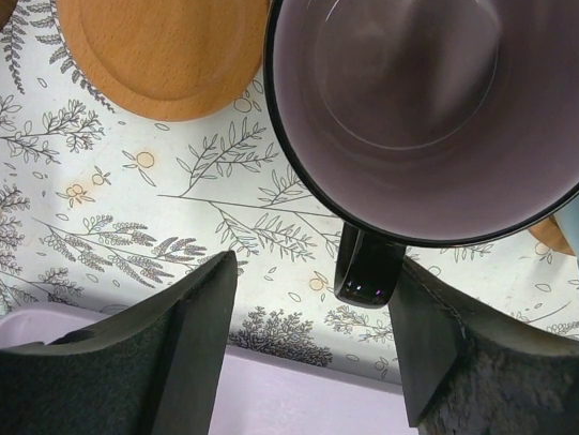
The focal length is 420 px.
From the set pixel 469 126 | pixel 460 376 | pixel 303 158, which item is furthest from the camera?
pixel 469 126

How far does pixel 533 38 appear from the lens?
127 millimetres

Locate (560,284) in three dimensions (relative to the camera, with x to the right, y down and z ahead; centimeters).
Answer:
(14.2, 3.5, 21.2)

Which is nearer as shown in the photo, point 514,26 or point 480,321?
point 480,321

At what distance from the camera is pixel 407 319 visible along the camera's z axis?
11.6 centimetres

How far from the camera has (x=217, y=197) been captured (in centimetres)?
21.1

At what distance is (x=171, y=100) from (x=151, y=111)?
0.011 meters

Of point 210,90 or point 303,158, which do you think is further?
point 210,90

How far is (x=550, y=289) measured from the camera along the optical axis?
0.701ft

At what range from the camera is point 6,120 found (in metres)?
0.205

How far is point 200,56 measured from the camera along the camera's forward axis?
180 millimetres

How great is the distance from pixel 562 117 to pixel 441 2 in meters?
0.074

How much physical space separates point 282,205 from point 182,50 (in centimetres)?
8.3

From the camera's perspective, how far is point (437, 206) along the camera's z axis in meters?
0.119

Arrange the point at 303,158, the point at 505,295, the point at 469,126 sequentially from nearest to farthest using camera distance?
the point at 303,158
the point at 469,126
the point at 505,295

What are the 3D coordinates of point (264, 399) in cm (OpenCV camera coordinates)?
(-1.5, 10.9, 25.4)

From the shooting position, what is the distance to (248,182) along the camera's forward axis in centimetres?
20.6

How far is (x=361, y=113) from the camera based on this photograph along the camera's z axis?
0.578ft

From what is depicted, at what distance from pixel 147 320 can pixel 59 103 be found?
0.158 metres

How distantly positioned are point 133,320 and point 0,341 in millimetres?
201

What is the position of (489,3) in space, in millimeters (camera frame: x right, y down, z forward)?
(75, -80, 150)

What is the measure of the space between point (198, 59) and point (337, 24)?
0.061 meters
